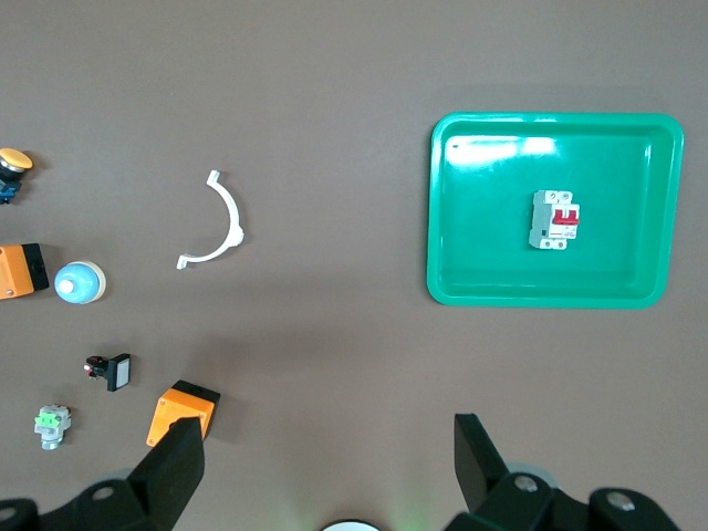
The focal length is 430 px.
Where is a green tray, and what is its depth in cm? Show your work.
Location: (617, 160)
Endpoints: (429, 207), (674, 212)
Size in the image = √((674 − 429)² + (212 − 207)²) = 245 px
Physical size ≈ 33.0 cm
Depth = focal length × physical size ÷ size in the image = 430 × 33.0 ÷ 245 = 57.9 cm
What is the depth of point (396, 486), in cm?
68.0
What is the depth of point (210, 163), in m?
0.61
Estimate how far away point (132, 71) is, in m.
0.60
